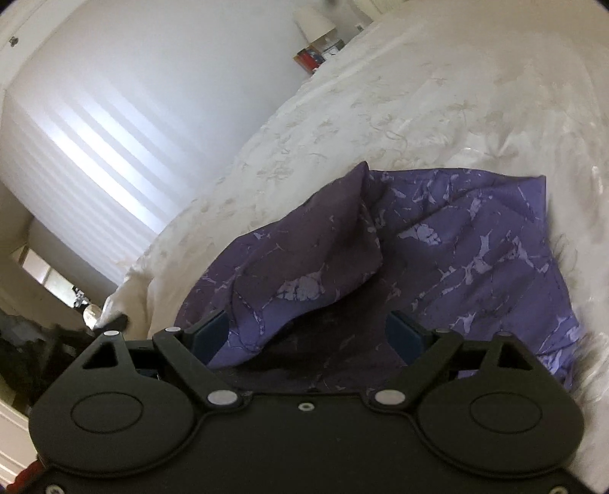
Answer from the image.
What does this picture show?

A black gripper is in front of a partly folded purple patterned cloth lying on a bed with a cream patterned bedspread.

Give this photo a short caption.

Purple patterned cloth on a bed

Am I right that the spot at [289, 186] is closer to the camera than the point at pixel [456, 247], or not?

No.

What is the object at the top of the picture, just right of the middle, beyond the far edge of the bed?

It looks like a lamp with a pale shade.

